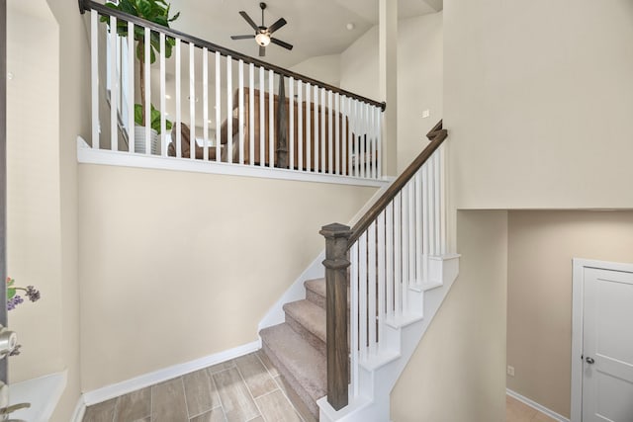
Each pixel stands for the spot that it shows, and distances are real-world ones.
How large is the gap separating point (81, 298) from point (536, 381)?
16.0 ft

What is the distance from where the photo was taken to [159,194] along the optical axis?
1.86 meters

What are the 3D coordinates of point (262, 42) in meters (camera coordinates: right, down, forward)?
(-0.81, -2.54, 3.92)

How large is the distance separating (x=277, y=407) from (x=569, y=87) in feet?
8.12

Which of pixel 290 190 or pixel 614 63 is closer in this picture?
pixel 614 63

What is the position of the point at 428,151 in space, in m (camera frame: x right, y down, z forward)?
(0.83, -0.44, 1.92)

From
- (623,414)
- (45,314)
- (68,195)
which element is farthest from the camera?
(623,414)

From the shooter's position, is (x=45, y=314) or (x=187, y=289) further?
(x=187, y=289)

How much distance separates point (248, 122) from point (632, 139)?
2424 millimetres

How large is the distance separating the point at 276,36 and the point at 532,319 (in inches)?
240

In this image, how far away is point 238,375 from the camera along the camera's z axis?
1878 mm

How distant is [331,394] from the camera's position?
136cm

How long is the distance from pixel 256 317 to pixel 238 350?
0.90ft

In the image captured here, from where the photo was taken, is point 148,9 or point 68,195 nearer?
point 68,195

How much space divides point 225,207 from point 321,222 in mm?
989

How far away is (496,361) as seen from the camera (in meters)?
2.43

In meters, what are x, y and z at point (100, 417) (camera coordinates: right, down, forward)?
(-1.26, 1.20, 1.51)

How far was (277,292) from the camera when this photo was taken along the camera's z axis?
2344 mm

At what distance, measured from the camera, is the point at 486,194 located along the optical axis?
1.81 metres

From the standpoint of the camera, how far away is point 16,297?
97 centimetres

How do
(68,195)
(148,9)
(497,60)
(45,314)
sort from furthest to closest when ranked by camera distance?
1. (148,9)
2. (497,60)
3. (68,195)
4. (45,314)

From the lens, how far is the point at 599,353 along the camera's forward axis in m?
2.89

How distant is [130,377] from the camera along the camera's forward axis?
68.1 inches
